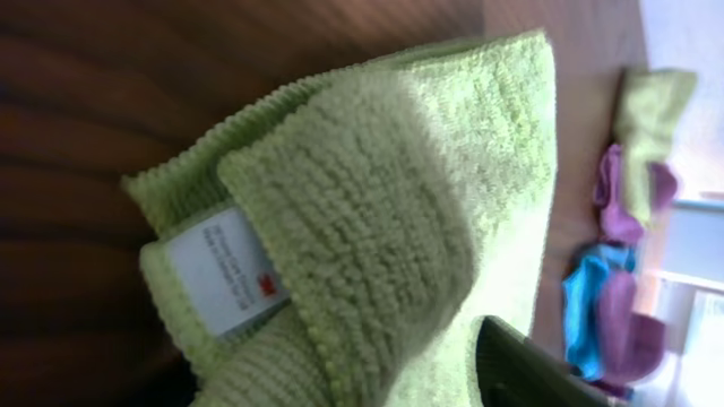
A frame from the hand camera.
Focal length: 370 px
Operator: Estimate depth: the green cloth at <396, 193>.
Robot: 6.9 centimetres.
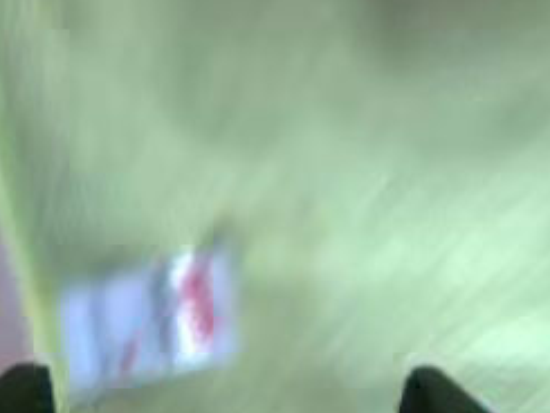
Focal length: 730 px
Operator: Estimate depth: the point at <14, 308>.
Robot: 15.5 centimetres.
